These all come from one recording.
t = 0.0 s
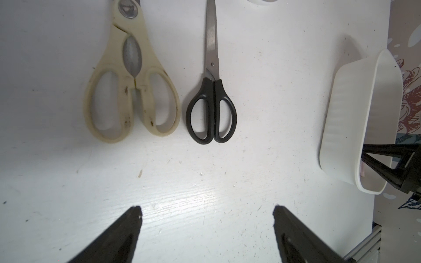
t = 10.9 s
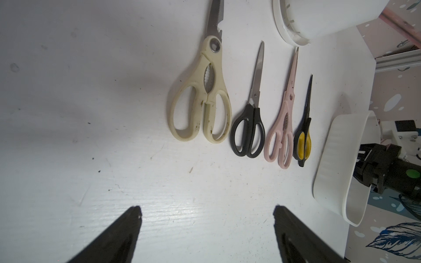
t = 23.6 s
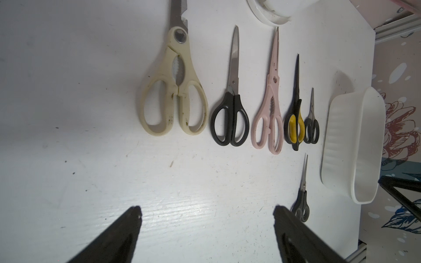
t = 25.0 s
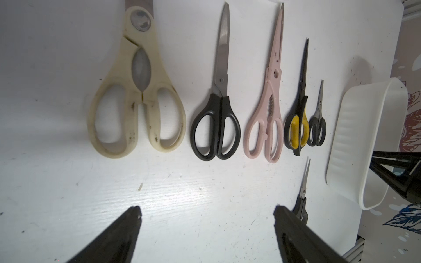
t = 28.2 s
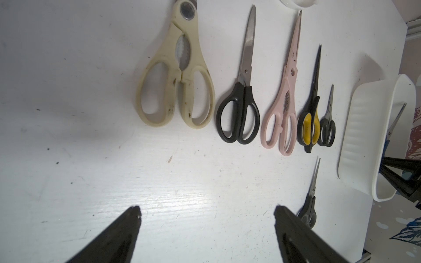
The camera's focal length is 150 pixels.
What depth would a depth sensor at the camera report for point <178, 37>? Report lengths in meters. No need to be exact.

0.15 meters

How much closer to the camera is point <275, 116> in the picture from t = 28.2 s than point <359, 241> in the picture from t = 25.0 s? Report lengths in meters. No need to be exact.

0.29 meters

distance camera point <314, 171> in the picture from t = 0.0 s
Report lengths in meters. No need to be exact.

0.30 meters

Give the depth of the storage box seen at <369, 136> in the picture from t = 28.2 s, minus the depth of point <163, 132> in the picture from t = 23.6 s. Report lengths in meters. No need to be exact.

0.12 meters

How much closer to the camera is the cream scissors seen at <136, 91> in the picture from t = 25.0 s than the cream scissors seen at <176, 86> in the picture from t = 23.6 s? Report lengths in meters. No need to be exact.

0.04 meters

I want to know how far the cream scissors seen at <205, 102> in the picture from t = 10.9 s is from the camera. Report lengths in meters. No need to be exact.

0.18 meters

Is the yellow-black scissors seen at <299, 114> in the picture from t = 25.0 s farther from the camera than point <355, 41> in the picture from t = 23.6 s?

No

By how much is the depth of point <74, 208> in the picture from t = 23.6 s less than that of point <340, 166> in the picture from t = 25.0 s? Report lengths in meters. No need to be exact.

0.17 meters

